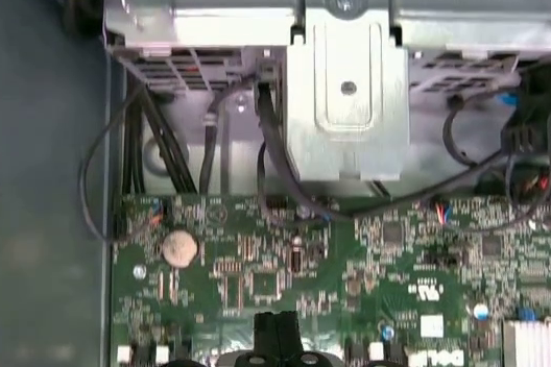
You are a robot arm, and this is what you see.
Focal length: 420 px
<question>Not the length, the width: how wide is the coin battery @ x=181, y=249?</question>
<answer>The width of the coin battery @ x=181, y=249 is 2.1 cm.</answer>
